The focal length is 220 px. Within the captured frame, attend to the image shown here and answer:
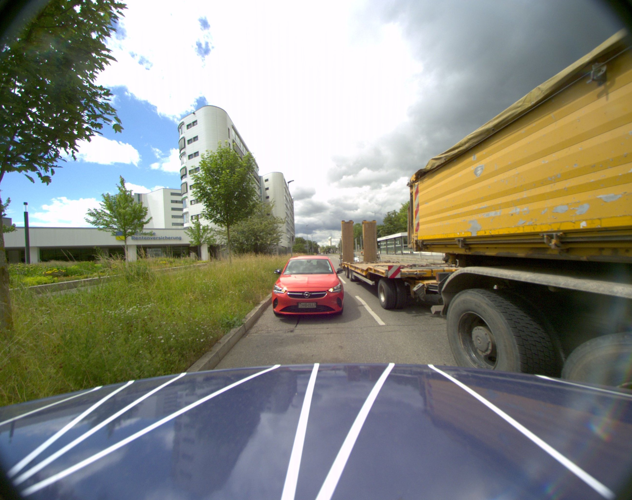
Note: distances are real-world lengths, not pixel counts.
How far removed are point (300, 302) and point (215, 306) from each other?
2.28 m

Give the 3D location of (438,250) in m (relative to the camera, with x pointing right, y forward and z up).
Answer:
(1.64, 3.00, 0.03)

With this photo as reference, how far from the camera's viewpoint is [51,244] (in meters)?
28.6

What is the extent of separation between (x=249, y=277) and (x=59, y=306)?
4.57m

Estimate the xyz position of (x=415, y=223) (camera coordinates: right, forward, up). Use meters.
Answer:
(1.52, 3.43, 0.45)

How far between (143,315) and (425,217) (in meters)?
5.47

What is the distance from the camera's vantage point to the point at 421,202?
129 inches

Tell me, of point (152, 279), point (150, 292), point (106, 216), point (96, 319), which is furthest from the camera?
point (106, 216)

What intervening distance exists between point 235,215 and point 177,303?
22.1 feet

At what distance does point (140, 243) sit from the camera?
109ft

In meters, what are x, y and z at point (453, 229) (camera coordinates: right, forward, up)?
(1.54, 2.51, 0.26)

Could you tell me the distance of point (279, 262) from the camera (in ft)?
50.7

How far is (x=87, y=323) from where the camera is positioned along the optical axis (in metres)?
3.95

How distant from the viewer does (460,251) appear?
2.51 metres

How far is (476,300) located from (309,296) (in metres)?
3.03

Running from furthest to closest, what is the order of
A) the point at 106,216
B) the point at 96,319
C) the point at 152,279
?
the point at 106,216
the point at 152,279
the point at 96,319

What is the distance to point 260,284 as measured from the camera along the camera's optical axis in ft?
25.7

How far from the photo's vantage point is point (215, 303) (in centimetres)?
551

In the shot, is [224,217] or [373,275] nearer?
[373,275]

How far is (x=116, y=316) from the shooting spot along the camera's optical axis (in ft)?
16.0

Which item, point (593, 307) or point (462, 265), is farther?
point (462, 265)

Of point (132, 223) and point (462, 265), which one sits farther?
point (132, 223)

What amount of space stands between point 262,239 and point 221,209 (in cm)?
870
